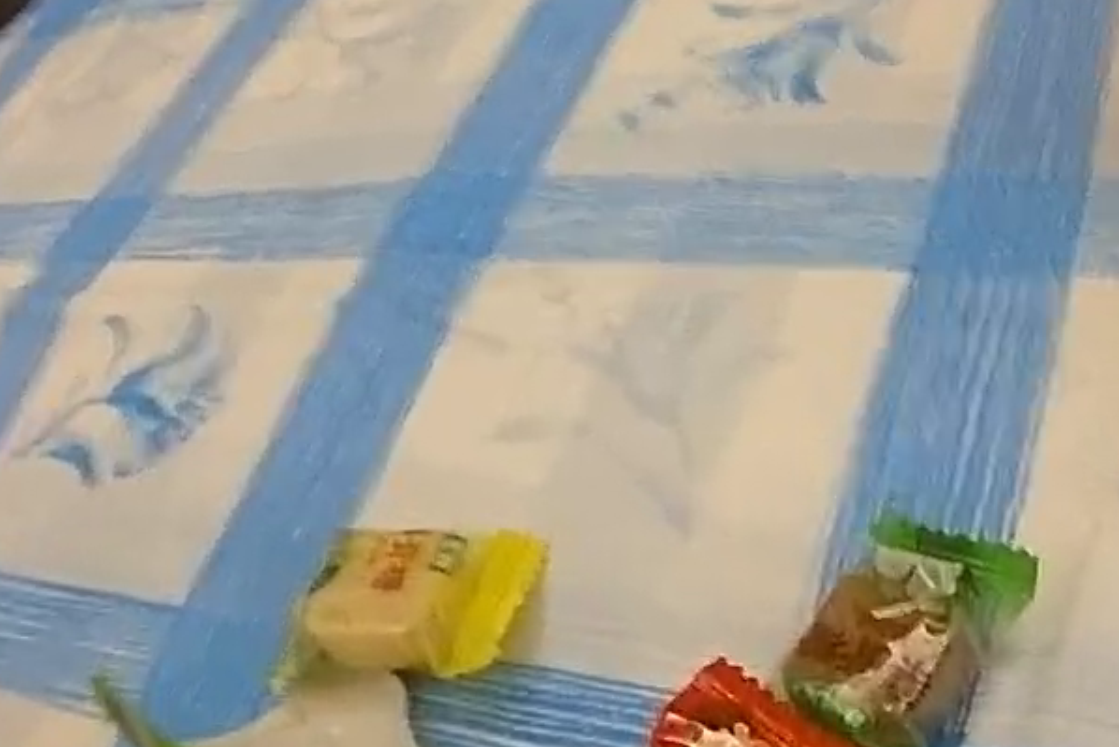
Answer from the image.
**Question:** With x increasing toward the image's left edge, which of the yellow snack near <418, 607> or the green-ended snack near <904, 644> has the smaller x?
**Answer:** the green-ended snack

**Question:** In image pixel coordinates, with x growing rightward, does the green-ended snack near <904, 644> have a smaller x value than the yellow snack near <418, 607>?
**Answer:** no

